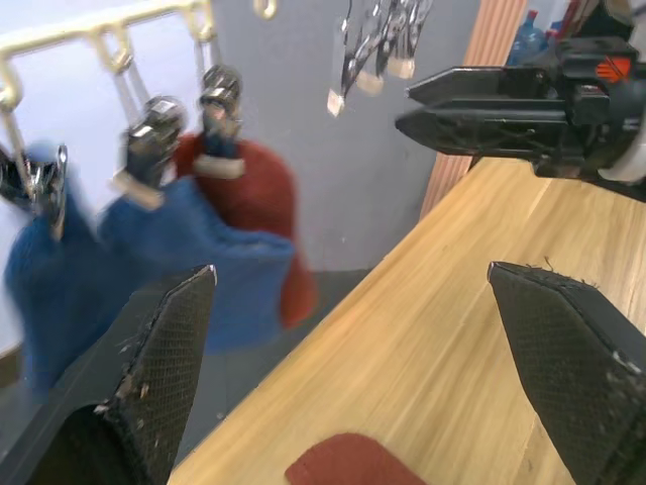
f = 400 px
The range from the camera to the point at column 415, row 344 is 34 cm.
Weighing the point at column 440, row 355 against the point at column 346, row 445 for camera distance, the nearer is the point at column 346, row 445.
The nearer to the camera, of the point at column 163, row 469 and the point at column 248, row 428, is the point at column 163, row 469.
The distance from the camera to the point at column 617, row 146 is 17 cm.
